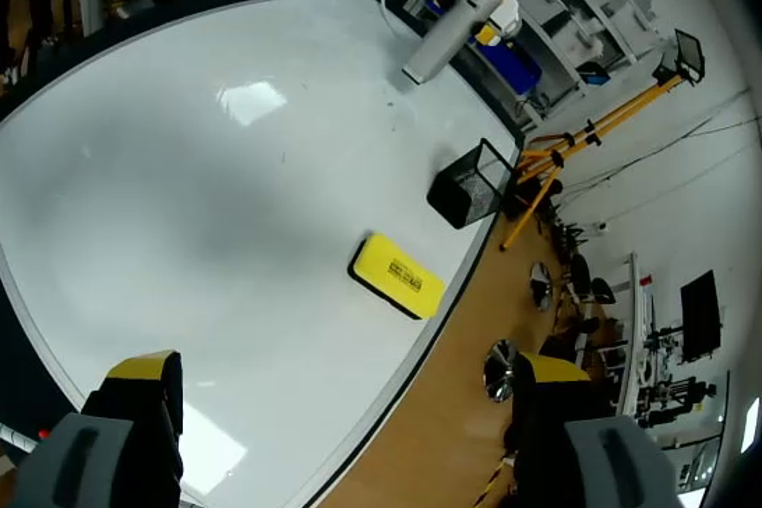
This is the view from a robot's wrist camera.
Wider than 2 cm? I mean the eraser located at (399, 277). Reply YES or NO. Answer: YES
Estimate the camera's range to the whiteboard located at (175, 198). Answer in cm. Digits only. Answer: 25.2
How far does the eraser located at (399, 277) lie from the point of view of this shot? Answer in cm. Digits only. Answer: 30.7
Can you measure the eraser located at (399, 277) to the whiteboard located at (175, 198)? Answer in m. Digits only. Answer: 0.245
